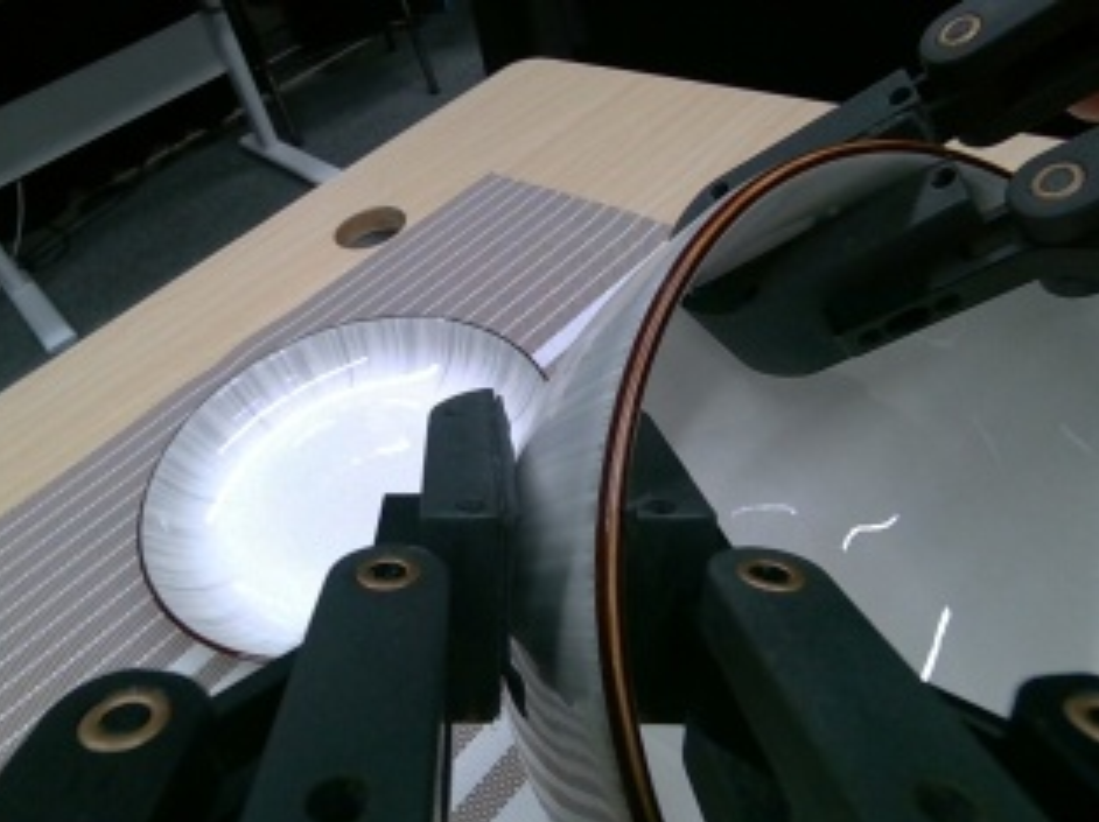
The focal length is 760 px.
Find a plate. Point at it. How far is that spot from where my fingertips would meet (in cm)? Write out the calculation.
Where the fingertips would meet: at (533, 470), depth ~ 11.4 cm
Plate: at (285, 459), depth ~ 35.9 cm
Ahead = object depth - fingertip depth = 35.9 - 11.4 = 24.5 cm
Right of the fingertips ~ -9.6 cm
Down from the fingertips ~ 1.1 cm
Distance = sqrt(ahead**2 + right**2 + down**2) = sqrt(24.5**2 + (-9.6)**2 + 1.1**2) = 26.3 cm
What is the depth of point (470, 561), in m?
0.069
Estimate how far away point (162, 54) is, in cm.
180.1
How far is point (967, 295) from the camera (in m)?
0.100
